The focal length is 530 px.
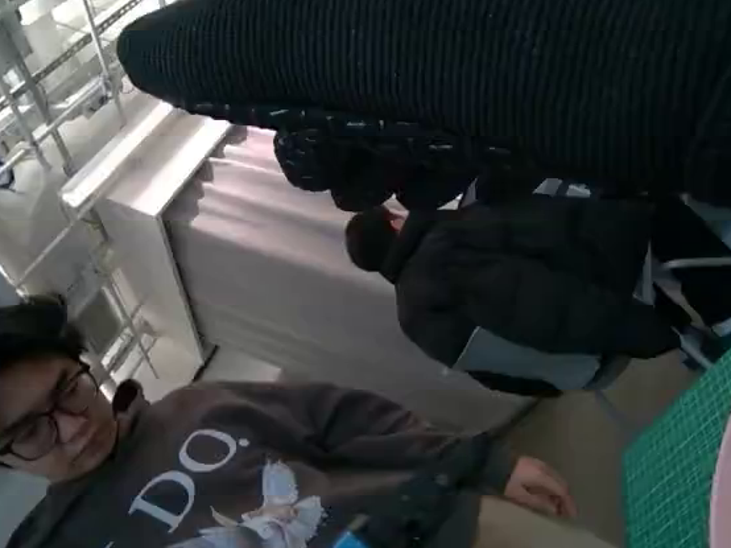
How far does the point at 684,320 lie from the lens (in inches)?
73.69

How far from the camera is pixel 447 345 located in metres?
1.479

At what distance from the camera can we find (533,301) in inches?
50.55

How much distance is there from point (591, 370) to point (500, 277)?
0.422 metres

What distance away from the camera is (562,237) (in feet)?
4.392

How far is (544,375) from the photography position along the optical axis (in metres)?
1.543

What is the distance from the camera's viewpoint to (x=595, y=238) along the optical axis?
4.390ft

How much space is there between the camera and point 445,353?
149.9 cm

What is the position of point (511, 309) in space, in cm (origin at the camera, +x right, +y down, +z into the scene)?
(35.8, 8.7, 130.8)

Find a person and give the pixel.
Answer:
[191, 476]

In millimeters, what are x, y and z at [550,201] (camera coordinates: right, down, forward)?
(491, -193, 1405)

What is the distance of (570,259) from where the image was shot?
131.8cm
